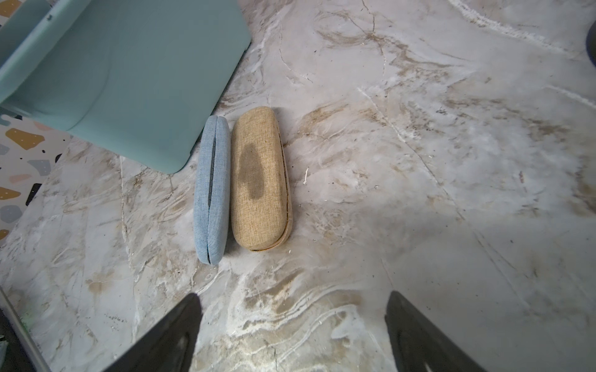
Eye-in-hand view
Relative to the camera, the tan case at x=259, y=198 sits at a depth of 20.4 centimetres.
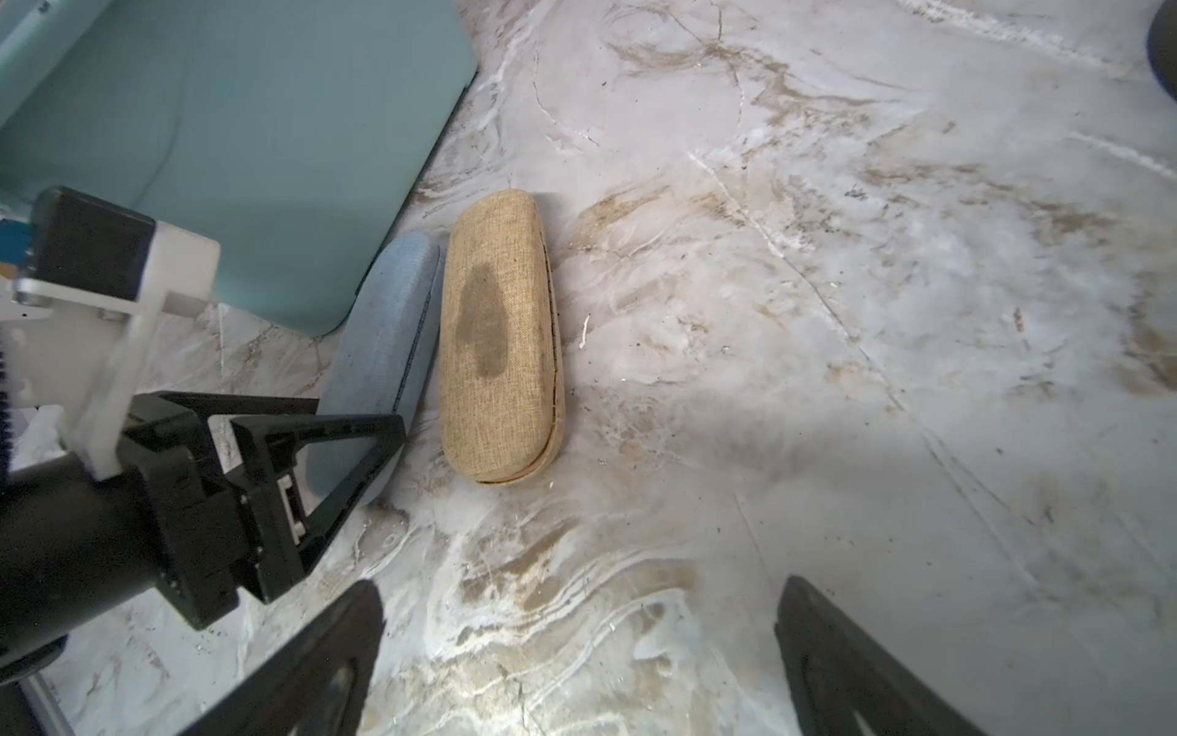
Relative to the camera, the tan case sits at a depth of 19.8 centimetres.
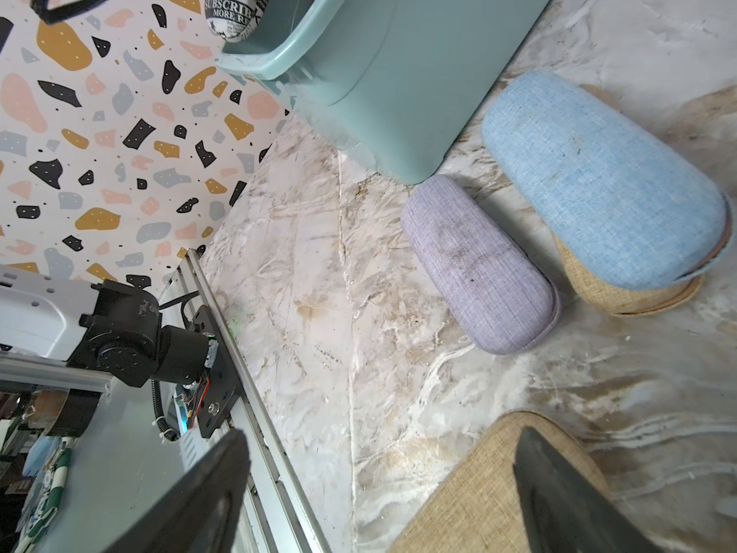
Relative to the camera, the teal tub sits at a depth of 24.0 centimetres.
